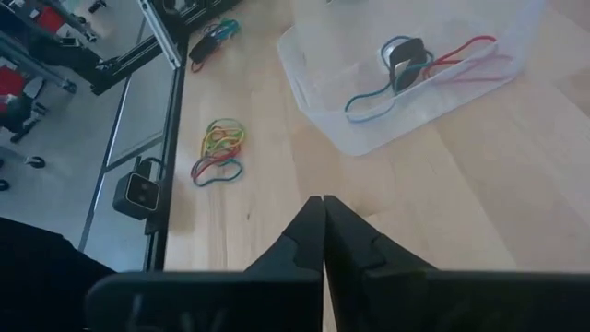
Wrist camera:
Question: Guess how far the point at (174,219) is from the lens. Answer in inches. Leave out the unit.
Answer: 15

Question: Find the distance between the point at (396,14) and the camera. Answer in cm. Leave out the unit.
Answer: 37

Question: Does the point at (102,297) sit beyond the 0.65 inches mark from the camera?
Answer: Yes

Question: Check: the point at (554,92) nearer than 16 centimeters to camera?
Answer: No

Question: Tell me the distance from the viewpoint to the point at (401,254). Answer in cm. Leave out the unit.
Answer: 6

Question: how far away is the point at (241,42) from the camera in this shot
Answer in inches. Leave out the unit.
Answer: 21

